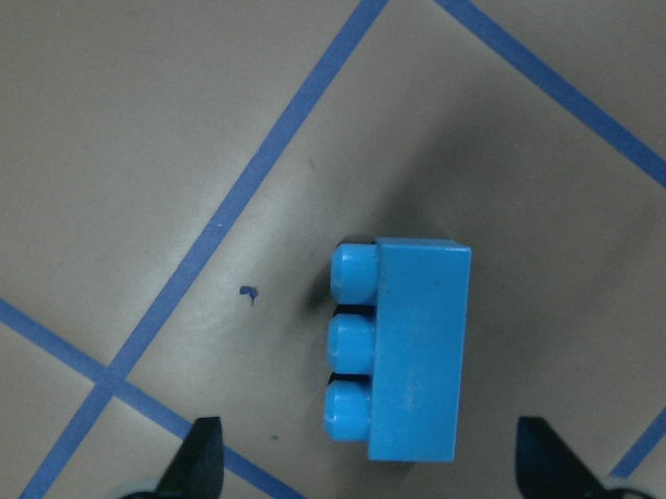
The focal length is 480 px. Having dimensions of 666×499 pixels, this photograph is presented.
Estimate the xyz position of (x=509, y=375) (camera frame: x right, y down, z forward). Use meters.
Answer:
(0.086, 0.062, 0.240)

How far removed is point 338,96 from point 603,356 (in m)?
0.181

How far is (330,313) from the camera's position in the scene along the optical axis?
0.767 ft

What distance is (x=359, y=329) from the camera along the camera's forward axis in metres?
0.209

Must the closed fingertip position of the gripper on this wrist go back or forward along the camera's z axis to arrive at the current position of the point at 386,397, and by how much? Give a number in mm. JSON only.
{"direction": "forward", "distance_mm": 47}

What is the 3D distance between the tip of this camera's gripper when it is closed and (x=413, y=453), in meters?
0.062

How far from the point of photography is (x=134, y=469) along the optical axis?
9.48 inches

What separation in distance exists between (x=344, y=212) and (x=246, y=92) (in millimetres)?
71

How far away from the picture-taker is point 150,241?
0.227 meters

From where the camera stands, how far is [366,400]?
0.696 feet

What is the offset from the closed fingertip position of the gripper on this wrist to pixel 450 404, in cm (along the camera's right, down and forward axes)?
(3.7, 0.8, 4.7)

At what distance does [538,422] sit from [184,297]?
16.2cm

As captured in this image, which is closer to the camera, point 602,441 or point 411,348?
point 411,348

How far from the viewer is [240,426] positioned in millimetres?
240

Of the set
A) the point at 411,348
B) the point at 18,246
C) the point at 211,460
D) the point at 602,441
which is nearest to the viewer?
the point at 211,460

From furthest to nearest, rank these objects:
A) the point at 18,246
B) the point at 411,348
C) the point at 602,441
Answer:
the point at 602,441
the point at 18,246
the point at 411,348

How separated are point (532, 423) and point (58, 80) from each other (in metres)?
0.233

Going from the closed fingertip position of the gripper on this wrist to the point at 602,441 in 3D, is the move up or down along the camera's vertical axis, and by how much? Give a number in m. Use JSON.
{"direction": "down", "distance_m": 0.040}

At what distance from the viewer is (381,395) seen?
0.207 m

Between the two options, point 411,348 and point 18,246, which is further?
point 18,246

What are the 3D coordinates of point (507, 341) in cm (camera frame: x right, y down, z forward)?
(8.4, 4.4, 23.7)

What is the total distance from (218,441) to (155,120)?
0.147 metres

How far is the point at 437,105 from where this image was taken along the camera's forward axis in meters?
0.221

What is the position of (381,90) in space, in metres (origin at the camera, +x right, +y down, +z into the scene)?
(0.021, -0.073, 0.220)

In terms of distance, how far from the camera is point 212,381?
0.237 metres

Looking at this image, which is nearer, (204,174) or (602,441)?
(204,174)

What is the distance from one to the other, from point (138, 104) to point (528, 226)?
0.189 meters
